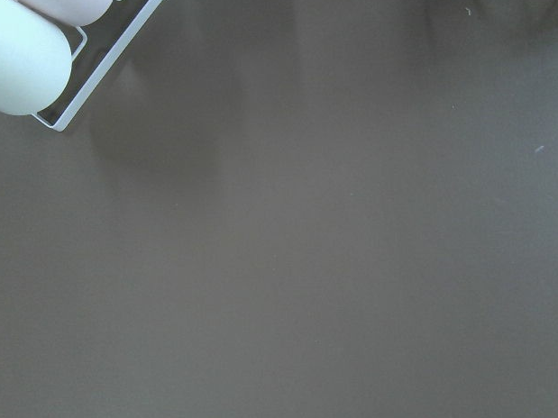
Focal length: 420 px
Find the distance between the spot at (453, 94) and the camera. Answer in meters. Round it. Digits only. 0.37
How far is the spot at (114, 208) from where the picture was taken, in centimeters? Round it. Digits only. 38
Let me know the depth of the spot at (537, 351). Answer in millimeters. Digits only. 350
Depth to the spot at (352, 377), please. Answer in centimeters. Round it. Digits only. 36
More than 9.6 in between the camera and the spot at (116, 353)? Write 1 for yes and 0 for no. 1
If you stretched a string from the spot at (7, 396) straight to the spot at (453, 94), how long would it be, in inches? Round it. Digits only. 19
